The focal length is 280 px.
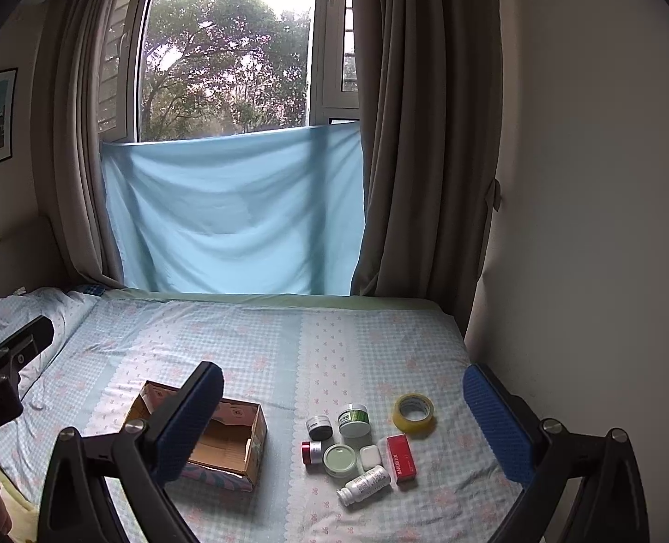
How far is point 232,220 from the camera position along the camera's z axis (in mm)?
1140

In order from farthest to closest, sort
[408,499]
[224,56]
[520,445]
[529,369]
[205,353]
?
[224,56]
[205,353]
[529,369]
[408,499]
[520,445]

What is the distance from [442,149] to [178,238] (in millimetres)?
1157

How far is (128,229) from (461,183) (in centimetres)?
152.2

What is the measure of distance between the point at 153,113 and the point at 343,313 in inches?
48.23

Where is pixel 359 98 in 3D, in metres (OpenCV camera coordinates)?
(0.081, -0.583, 0.827)

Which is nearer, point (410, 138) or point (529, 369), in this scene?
point (529, 369)

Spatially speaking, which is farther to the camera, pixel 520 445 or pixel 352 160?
pixel 352 160

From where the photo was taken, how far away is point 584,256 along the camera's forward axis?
0.470 m

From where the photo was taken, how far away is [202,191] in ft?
3.556

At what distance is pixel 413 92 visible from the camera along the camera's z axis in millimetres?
714

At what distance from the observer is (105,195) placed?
99.3cm

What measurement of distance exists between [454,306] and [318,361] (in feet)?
1.995

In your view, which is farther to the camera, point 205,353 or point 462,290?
point 462,290

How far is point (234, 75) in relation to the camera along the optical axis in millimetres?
912

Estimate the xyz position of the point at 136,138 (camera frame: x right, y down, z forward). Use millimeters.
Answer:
(-929, -639, 983)

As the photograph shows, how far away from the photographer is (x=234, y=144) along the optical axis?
39.79 inches

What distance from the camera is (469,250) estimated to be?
94.7cm

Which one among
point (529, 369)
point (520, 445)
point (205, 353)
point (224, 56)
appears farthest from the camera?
point (224, 56)

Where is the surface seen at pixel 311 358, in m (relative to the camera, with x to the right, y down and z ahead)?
(-0.066, 0.249, 0.785)

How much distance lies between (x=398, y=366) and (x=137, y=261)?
4.472 ft

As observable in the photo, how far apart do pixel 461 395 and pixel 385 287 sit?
1.691ft

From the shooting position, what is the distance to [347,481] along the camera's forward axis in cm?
46.5
